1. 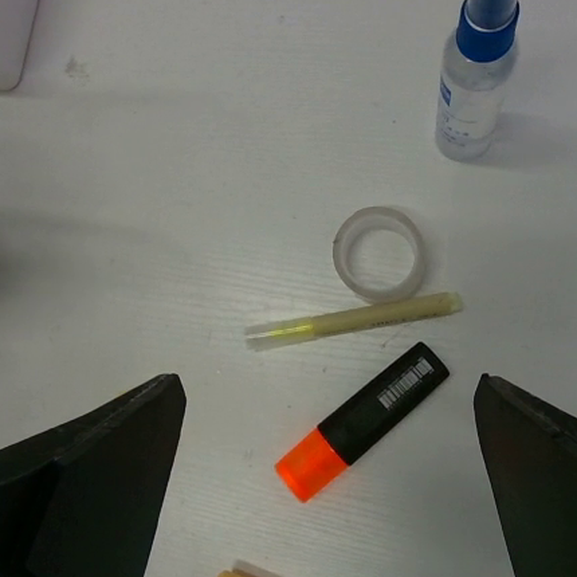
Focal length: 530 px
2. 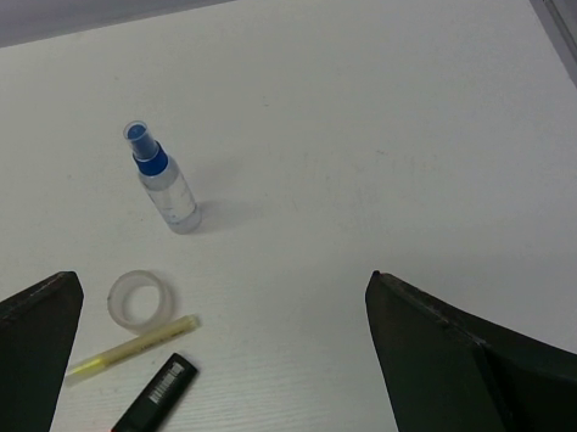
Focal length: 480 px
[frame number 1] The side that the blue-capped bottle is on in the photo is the right.
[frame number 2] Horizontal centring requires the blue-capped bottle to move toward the right.
